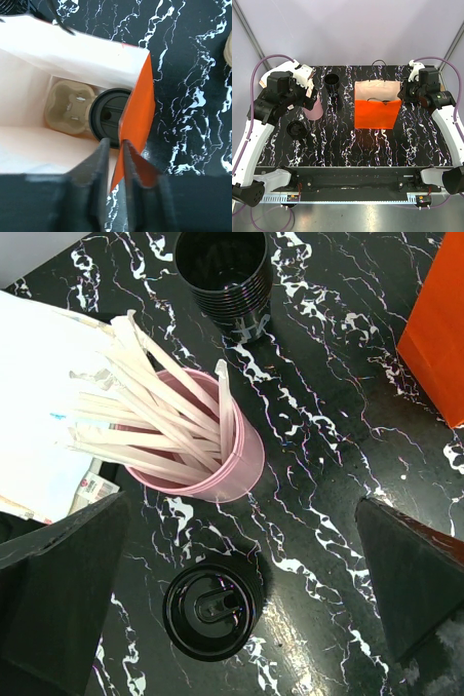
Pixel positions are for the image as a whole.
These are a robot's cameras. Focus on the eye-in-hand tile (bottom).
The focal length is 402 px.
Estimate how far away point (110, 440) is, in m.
0.31
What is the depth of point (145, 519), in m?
0.48
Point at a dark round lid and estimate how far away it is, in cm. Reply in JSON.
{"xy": [211, 611], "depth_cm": 38.9}
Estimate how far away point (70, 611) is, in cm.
10.1
